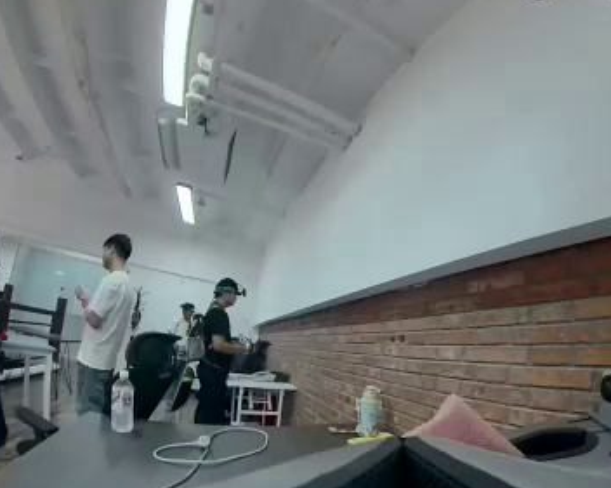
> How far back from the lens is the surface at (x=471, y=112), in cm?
88.9 cm
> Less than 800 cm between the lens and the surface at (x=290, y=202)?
yes
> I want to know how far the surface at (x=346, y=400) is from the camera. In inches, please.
52.5 in
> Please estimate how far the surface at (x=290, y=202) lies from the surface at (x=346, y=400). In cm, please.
311.7 cm
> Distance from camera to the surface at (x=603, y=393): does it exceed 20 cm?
no
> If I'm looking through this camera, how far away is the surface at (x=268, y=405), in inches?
85.0 in
